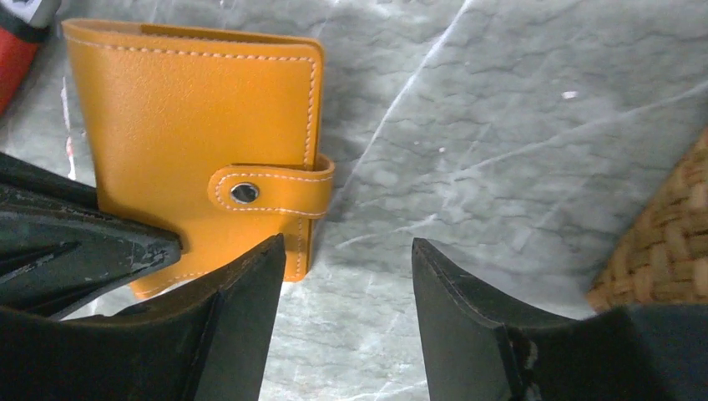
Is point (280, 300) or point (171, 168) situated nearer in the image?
point (171, 168)

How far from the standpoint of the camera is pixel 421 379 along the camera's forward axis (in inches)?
7.06

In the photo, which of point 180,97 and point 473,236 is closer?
point 180,97

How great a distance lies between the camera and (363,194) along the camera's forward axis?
15.4 centimetres

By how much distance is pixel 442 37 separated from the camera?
0.426 ft

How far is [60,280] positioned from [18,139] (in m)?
0.108

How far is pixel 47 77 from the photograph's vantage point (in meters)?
0.164

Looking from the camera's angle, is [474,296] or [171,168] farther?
[171,168]

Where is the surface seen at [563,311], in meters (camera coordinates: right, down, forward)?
(0.087, 0.048, 0.154)

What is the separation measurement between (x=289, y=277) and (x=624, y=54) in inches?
6.09

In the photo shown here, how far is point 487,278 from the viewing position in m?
0.156

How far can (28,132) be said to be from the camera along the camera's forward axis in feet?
0.576

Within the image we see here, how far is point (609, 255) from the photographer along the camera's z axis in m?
0.143

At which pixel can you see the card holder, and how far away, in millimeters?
(192, 134), 114 millimeters

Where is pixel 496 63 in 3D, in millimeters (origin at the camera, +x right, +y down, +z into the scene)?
(49, -49, 129)

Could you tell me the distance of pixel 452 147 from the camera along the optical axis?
141 millimetres

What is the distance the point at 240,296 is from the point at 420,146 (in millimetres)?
87

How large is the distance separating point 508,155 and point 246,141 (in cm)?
9.6
